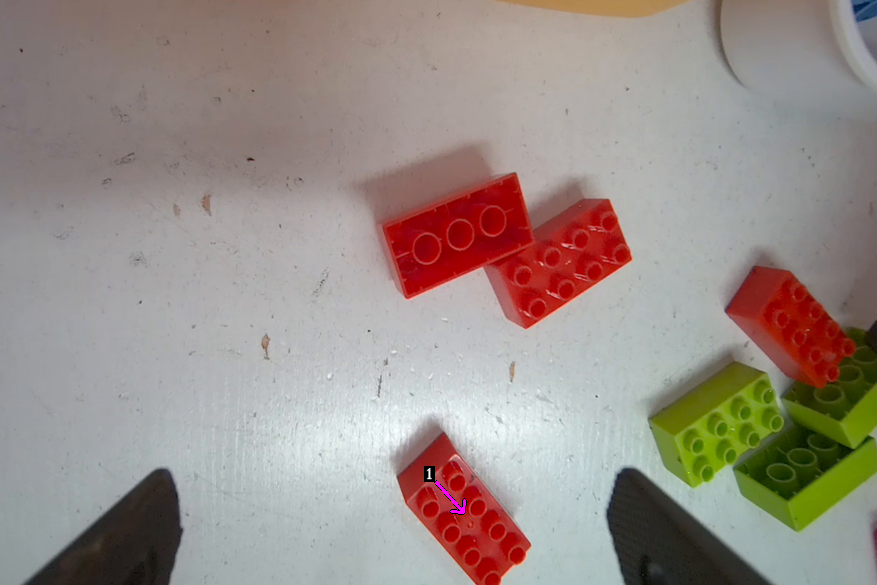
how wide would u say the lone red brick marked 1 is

Just about 1.3 inches.

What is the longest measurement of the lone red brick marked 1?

Around 2.7 inches, longest side.

